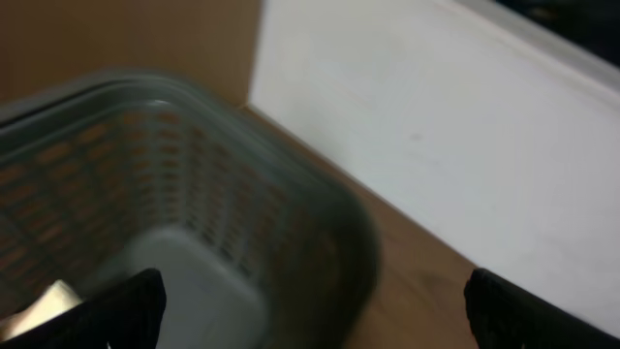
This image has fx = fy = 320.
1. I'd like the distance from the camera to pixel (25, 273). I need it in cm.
32.8
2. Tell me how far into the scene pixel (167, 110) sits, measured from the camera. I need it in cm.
32.3
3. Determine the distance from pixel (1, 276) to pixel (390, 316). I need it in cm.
49.6
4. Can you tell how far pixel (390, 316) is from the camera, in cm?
51.0
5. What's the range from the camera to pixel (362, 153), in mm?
607
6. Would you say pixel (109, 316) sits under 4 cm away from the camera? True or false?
False
